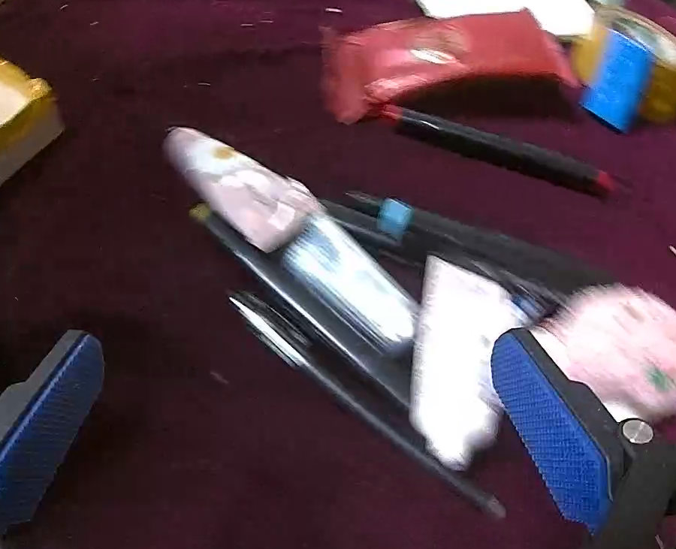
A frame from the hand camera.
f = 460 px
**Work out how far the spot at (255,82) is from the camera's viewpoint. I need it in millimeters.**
Depth: 317 mm.

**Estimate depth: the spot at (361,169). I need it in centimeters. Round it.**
About 27 cm from the camera.

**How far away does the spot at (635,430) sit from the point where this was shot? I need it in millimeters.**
73 mm from the camera.

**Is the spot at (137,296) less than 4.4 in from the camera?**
no

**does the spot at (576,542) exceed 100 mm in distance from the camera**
yes

